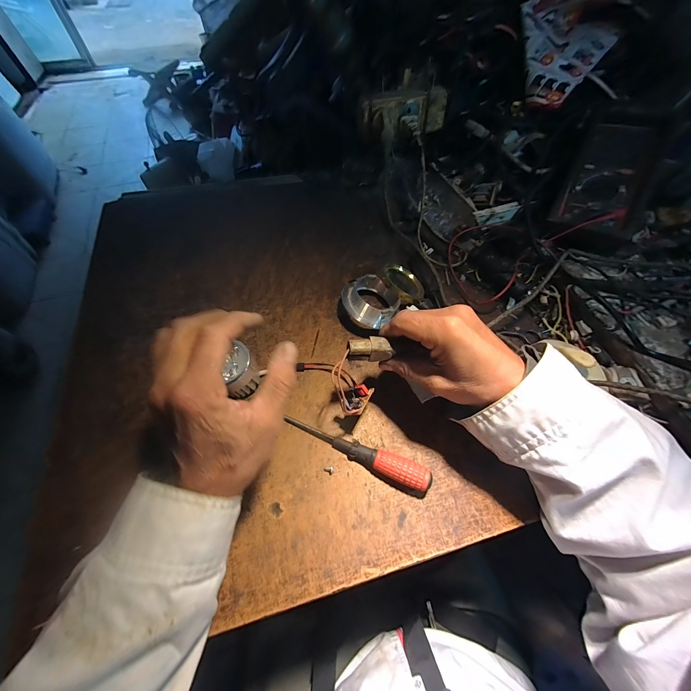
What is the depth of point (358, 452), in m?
0.286
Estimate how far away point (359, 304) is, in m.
0.371
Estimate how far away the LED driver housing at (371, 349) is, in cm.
27.8
